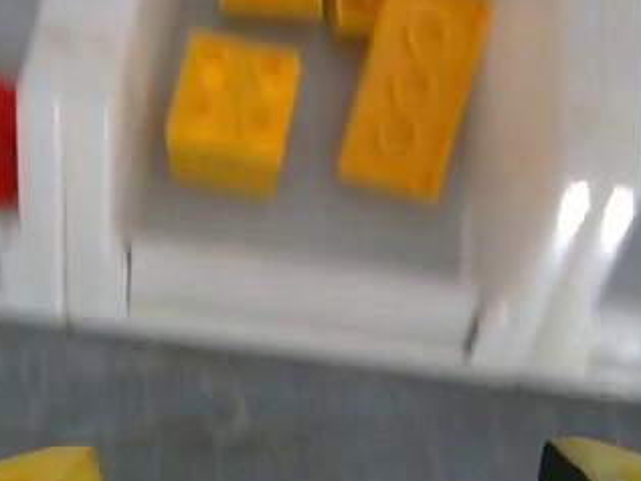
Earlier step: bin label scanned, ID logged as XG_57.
Check which of the tray at [290, 290] and the surface at [455, 156] is farther from the camera. Use a full sentence. Looking at the tray at [290, 290] and the surface at [455, 156], the one further back is the surface at [455, 156].
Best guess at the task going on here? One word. sorting
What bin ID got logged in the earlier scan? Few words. Bin ID XG_57
Guess how far the surface at [144, 61] is from the lens. [cm] Use a full sentence. Looking through the camera, the surface at [144, 61] is about 20.0cm away.
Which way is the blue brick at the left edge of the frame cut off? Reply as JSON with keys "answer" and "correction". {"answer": "cut off by the left edge", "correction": "the object there is red, not blue"}
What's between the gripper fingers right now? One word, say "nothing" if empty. nothing
